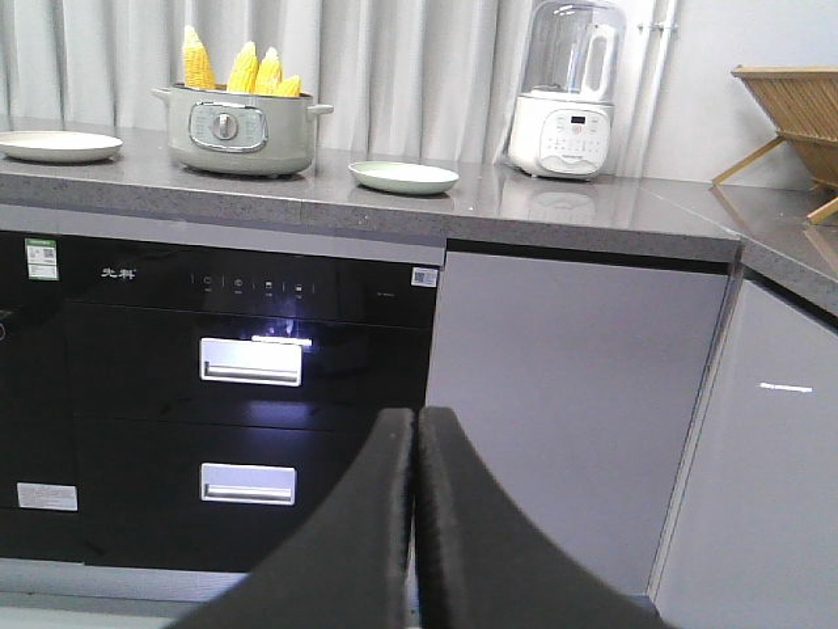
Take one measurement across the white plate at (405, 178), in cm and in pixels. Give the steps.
Actual size ≈ 17.2 cm
Edges: (353, 174), (455, 182)
Apparent size = √((455 - 353)² + (182 - 174)²) = 102 px
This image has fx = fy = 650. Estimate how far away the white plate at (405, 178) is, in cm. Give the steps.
Distance from the camera = focal length · actual size / apparent size = 650 · 17.2 / 102 = 109.6 cm
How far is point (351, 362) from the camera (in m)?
1.084
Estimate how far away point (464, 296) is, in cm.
104.4
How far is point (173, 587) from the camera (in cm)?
124.0
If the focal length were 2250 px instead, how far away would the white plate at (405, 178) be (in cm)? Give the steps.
Distance from the camera = focal length · actual size / apparent size = 2250 · 17.2 / 102 = 379.4 cm
